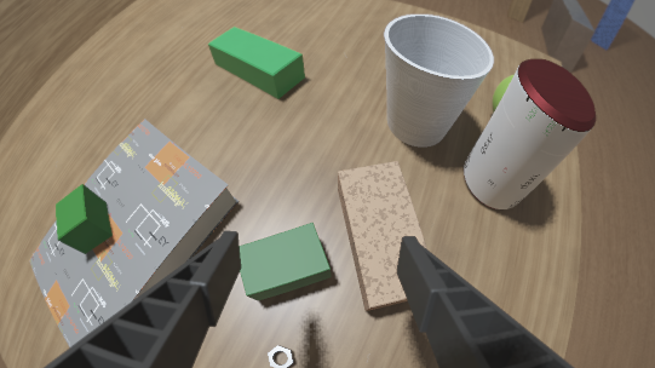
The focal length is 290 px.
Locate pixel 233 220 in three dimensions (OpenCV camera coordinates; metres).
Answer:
(-0.080, 0.031, 0.239)

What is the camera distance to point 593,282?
755 millimetres

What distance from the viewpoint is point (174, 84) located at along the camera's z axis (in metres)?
0.33

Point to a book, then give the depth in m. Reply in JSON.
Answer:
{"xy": [144, 229], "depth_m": 0.203}

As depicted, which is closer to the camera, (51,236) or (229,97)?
(51,236)

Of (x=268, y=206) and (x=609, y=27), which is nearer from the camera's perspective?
(x=268, y=206)

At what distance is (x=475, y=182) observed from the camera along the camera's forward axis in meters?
0.23

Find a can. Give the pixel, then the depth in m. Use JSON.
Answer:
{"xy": [528, 133], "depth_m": 0.155}

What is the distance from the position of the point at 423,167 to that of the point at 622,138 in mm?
1829

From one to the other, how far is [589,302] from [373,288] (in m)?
1.15

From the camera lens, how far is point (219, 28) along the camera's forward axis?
1.278 ft

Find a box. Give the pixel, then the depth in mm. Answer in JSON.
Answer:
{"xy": [378, 228], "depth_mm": 197}

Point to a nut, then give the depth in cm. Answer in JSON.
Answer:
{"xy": [274, 361], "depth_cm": 17.9}

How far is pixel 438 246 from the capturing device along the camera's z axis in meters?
0.22

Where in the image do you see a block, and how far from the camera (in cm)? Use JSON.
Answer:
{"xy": [283, 263], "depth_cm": 19.0}

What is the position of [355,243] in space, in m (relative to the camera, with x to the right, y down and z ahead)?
(0.019, 0.040, 0.193)

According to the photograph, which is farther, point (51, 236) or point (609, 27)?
point (609, 27)

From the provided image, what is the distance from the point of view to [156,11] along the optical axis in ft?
1.50

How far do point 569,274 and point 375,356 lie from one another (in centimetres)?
19.3

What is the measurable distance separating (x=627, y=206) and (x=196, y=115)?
169.9 cm

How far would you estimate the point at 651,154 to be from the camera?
3.336ft

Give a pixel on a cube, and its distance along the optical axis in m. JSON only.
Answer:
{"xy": [82, 219], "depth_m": 0.168}

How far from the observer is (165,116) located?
30.2 cm
